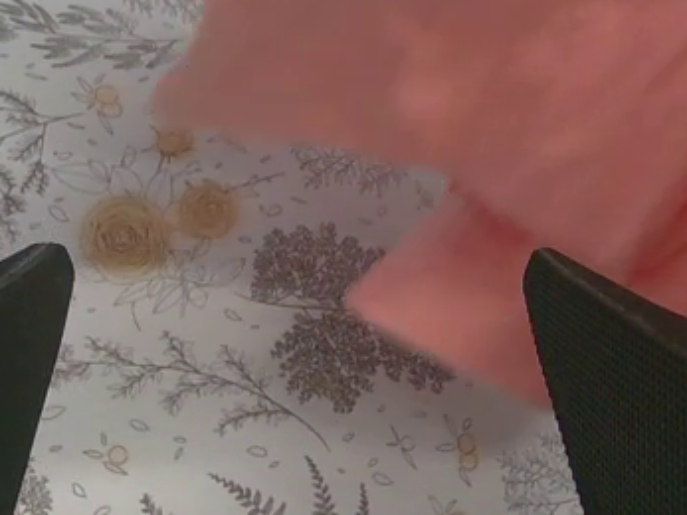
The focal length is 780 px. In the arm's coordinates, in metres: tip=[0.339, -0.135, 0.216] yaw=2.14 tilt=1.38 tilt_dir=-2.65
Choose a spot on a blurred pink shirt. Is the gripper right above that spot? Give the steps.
Blurred pink shirt: at (553, 44)
Where the gripper would land: (109, 427)
Offset right in the picture ~ 0.077 m
Offset up in the picture ~ 0.076 m
Picture right, in the arm's axes = (cos(yaw), sin(yaw)) = (cos(2.14), sin(2.14)) = (-0.539, 0.842)
Picture up, in the arm's axes = (-sin(yaw), cos(yaw)) = (-0.842, -0.539)
Move = offset right * picture right + offset up * picture up = 0.077 * (-0.539, 0.842) + 0.076 * (-0.842, -0.539) = (-0.105, 0.024) m
Goal = tip + move = (0.339, -0.135) + (-0.105, 0.024) = (0.234, -0.111) m
Length of the move = sqrt((-0.105)**2 + 0.024**2) = 0.108 m
Lined up (within 0.02 m)? 0.108 >= 0.02, so no
